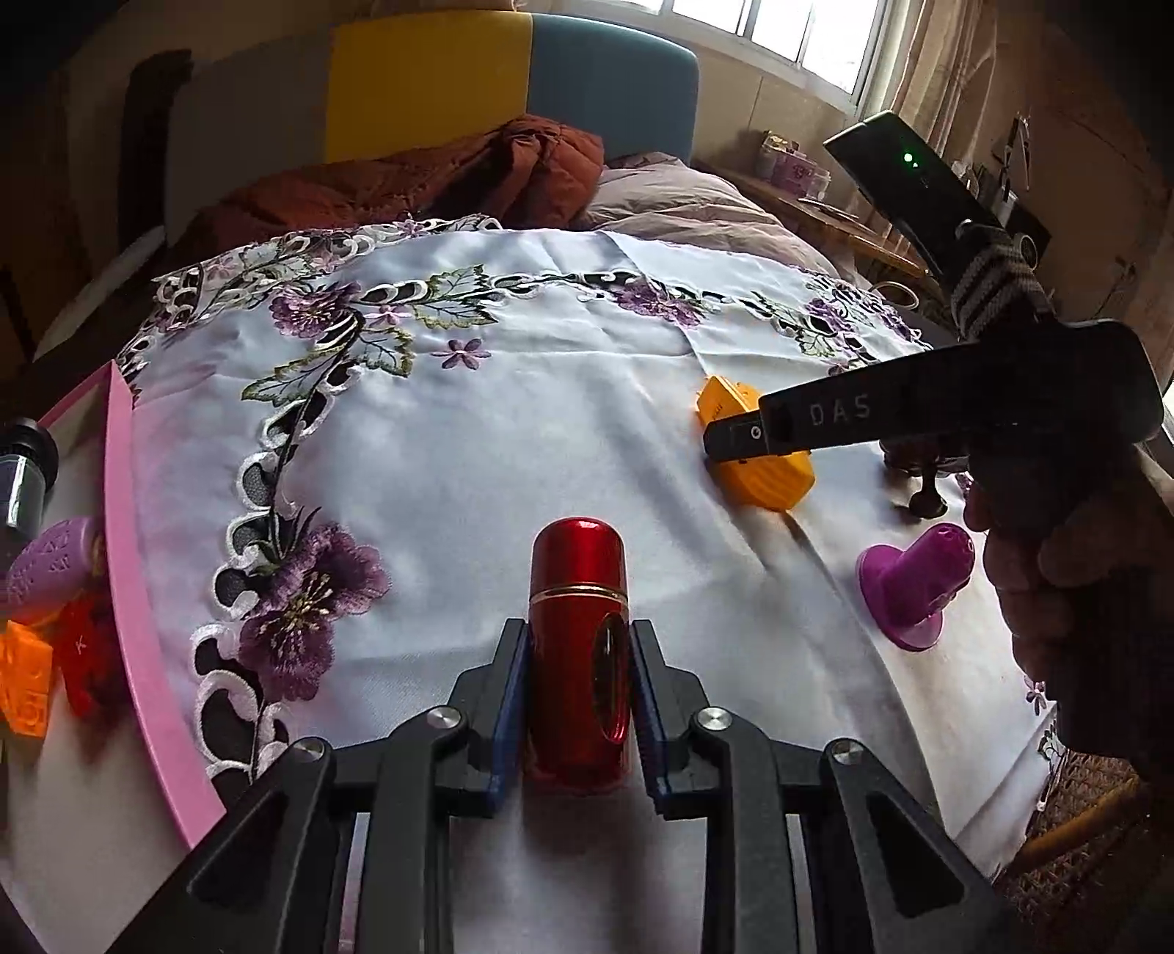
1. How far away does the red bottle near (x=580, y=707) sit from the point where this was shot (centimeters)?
9.4
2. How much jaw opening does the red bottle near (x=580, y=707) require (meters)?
0.023
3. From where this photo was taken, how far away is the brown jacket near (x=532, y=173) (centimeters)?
47.6
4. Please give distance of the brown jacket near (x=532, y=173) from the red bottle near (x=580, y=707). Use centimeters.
62.9
